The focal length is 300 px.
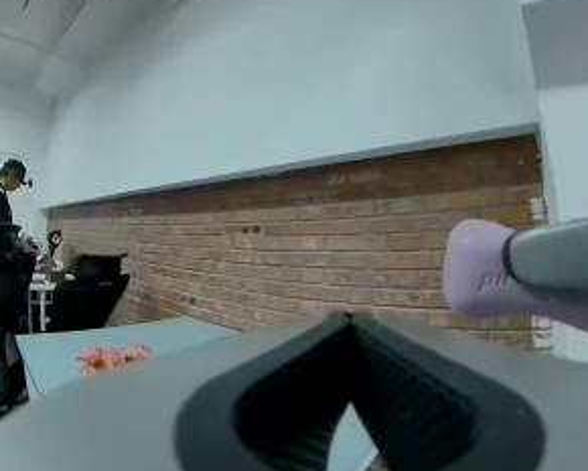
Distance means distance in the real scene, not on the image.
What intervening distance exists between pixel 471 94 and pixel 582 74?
0.295 metres

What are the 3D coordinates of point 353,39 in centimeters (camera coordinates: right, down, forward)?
(18.9, -66.9, 89.4)

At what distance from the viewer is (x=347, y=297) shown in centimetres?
106.7

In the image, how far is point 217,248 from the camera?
1.506 metres

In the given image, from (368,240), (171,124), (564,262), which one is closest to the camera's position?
(564,262)

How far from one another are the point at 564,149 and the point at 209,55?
5.252 feet

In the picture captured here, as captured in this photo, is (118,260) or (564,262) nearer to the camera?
(564,262)

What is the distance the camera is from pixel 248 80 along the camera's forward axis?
1.215 metres

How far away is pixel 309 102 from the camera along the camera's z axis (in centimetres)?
100.7

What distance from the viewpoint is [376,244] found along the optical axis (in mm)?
1001

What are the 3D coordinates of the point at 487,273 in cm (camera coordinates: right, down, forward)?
(8.0, 1.9, 11.5)

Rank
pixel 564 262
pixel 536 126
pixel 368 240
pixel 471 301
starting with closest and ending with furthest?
pixel 564 262, pixel 471 301, pixel 536 126, pixel 368 240

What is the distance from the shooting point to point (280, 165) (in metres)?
1.101

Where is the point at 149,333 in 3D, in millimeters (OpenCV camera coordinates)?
(-614, 428, 1300)

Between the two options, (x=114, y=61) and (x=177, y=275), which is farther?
(x=114, y=61)

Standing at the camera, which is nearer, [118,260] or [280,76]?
[280,76]

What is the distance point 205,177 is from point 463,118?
108.6 centimetres

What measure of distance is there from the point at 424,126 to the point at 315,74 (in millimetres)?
474

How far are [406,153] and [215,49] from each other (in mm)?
1142

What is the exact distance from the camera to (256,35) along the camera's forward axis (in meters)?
1.206

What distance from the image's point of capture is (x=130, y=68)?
2.120m

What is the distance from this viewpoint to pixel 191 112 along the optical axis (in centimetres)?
147.2

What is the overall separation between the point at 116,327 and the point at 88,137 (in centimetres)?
213.2
